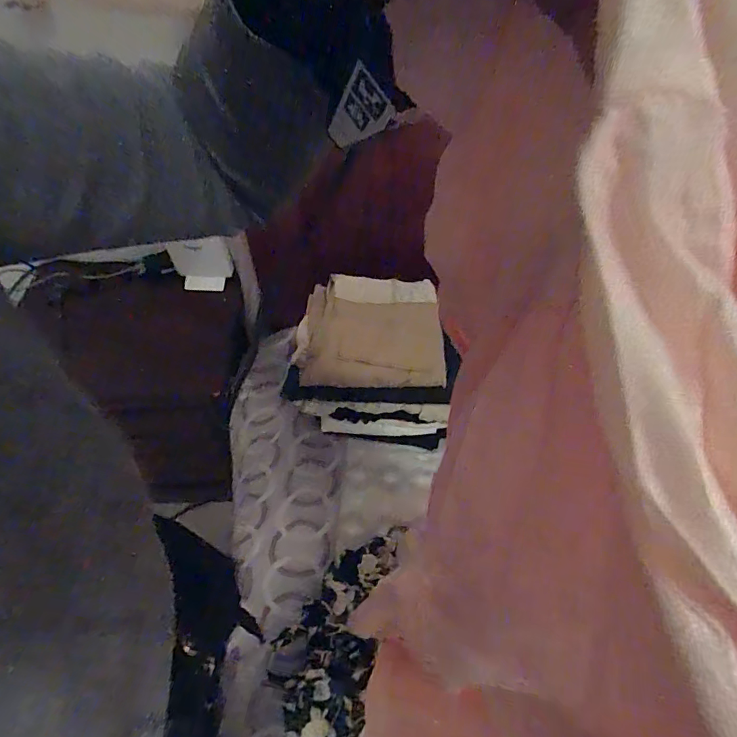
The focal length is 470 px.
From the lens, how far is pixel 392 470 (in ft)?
2.863

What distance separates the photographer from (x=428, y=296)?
0.835 metres

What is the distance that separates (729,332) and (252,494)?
882 mm

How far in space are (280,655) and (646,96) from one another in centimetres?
80.5

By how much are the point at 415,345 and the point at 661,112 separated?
72.0 cm

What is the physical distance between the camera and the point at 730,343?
0.070 metres

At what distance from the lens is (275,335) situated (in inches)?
40.25

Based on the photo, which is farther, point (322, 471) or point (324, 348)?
point (322, 471)

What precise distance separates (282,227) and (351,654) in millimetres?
746

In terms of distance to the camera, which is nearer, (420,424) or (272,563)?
(272,563)

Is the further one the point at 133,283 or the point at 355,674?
the point at 133,283

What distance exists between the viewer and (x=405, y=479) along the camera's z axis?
86.3 cm

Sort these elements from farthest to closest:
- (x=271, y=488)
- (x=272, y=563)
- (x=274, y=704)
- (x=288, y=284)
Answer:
(x=288, y=284) → (x=271, y=488) → (x=272, y=563) → (x=274, y=704)

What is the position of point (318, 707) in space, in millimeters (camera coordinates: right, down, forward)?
(-69, 464, 651)

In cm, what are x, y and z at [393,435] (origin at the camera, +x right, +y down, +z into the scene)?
(4.7, 12.9, 90.6)

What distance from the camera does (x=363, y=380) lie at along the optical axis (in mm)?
798

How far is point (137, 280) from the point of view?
104.5 cm

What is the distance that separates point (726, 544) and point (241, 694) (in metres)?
0.792

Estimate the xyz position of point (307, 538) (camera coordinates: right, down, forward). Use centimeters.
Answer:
(-10.3, 28.6, 79.7)

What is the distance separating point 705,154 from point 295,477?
2.812ft

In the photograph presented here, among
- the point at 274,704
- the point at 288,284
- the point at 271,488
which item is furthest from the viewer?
the point at 288,284

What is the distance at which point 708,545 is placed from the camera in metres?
0.071

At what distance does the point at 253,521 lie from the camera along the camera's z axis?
33.12 inches
